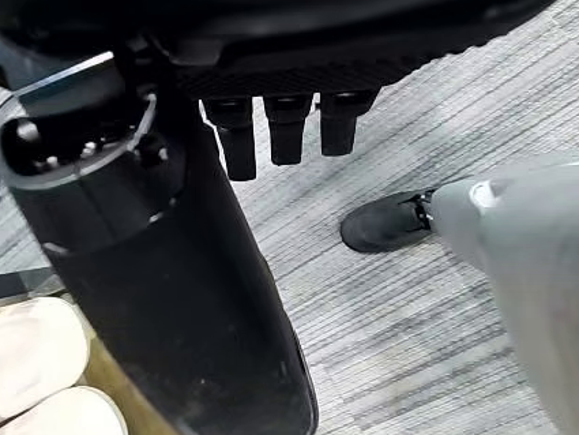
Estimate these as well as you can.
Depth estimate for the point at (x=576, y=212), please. 14.9 centimetres.
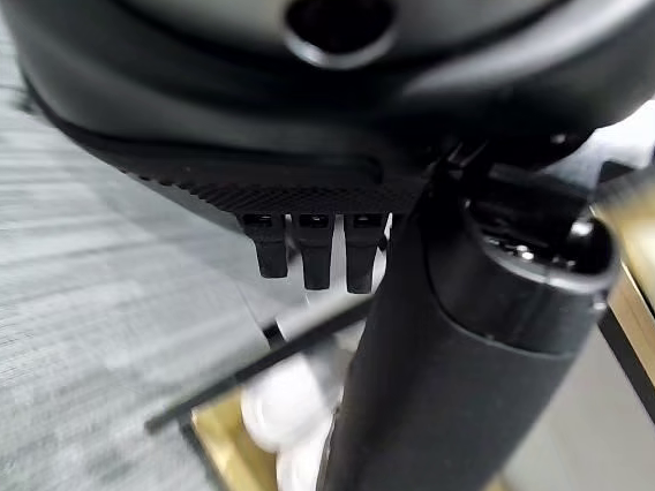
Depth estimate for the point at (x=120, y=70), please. 5.0 centimetres.
